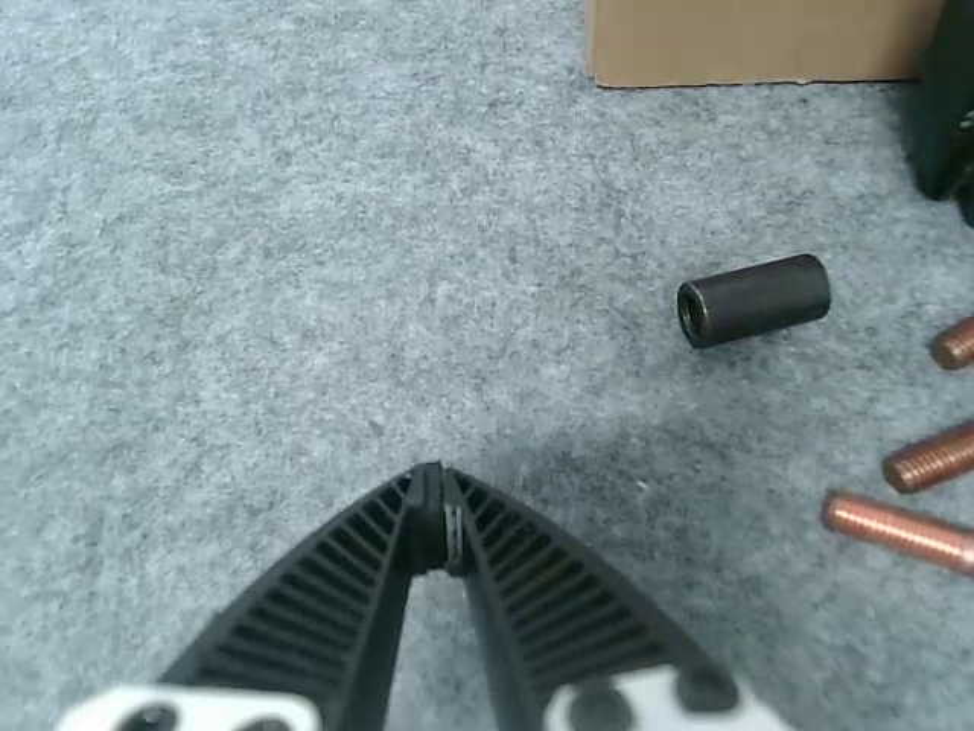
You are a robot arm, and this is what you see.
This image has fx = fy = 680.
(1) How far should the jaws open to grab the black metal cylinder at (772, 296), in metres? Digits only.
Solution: 0.016
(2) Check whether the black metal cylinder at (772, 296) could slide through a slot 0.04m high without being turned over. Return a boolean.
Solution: True
